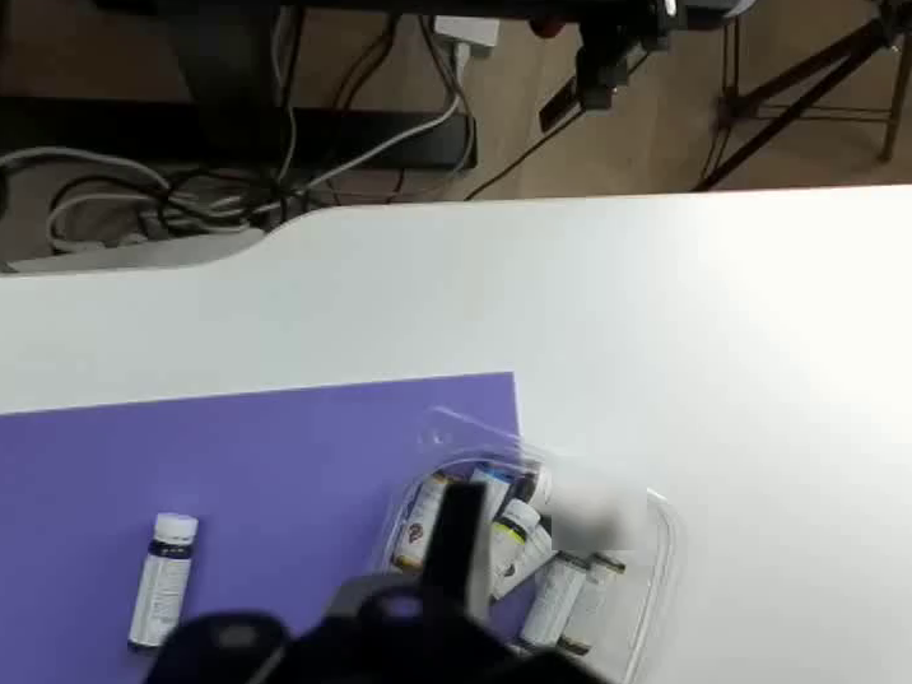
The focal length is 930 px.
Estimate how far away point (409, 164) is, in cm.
126.4
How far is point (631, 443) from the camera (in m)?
0.624
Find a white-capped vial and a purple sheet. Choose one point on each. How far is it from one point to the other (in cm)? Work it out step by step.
White-capped vial: pixel (166, 570), depth: about 52.5 cm
Purple sheet: pixel (285, 461), depth: about 56.3 cm
Difference in the image plane: about 8.1 cm
Depth difference = 56.3 - 52.5 = 3.8 cm
Total distance = sqrt(difference in the image plane^2 + depth difference^2) = sqrt(8.1^2 + 3.8^2) = 8.9 cm
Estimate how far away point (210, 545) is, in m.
0.555
